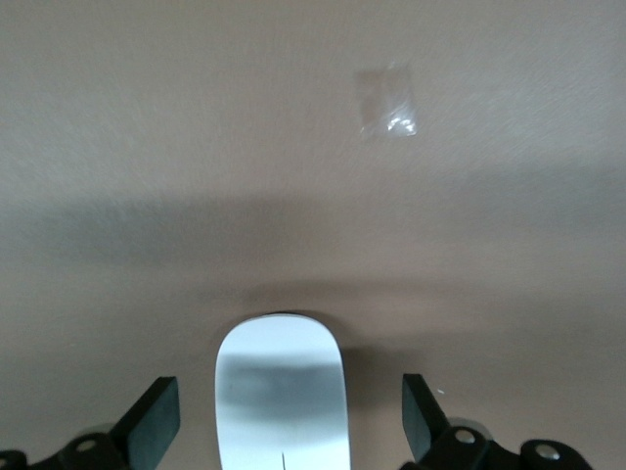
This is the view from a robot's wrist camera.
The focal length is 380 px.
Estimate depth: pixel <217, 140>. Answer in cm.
17 centimeters

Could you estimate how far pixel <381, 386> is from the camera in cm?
18 centimeters

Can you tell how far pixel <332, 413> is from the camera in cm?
17 centimeters

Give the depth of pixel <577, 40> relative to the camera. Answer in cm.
16 centimeters

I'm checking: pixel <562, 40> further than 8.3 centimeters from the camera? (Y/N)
Y

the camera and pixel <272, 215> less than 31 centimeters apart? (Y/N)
Y

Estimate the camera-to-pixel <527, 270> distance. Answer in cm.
17 centimeters

